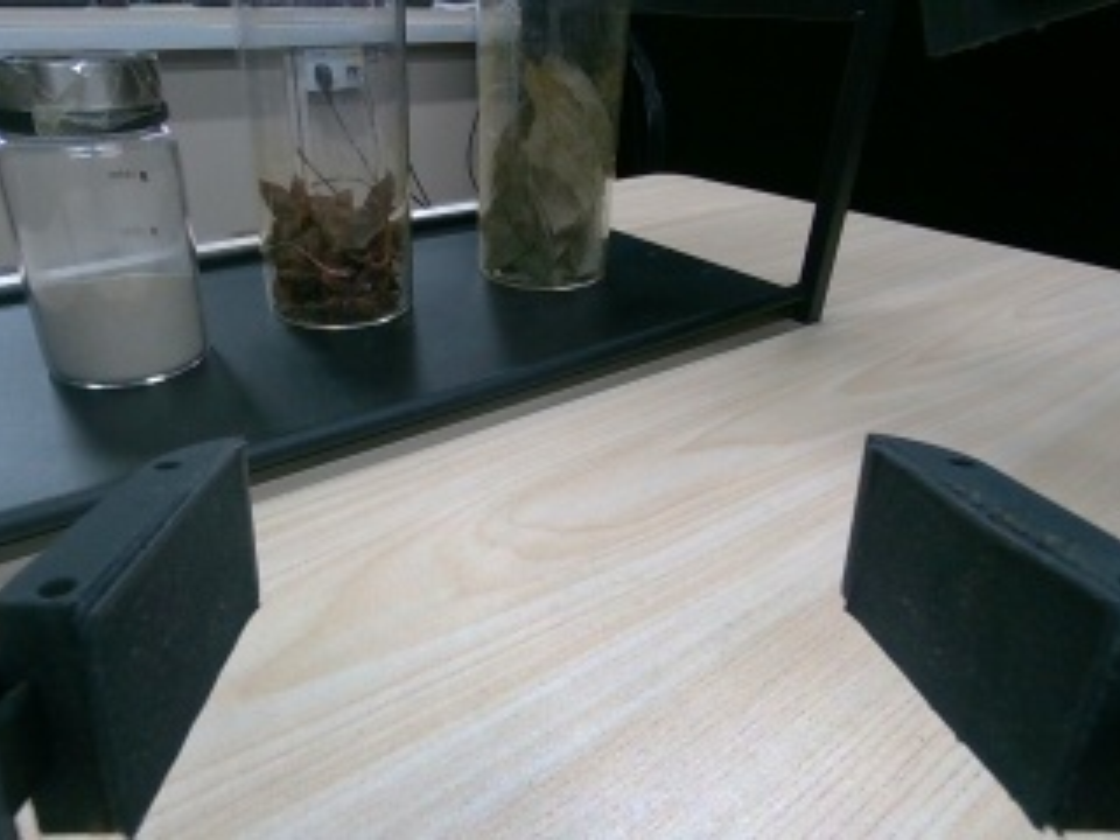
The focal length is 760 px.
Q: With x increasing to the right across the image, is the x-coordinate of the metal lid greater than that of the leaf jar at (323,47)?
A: No.
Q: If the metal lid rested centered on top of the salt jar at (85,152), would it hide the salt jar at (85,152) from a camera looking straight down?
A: No.
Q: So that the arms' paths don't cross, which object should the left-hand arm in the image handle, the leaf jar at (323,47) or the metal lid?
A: The metal lid.
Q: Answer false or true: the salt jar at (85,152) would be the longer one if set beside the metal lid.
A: True.
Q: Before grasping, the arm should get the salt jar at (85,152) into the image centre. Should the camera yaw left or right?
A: Left.
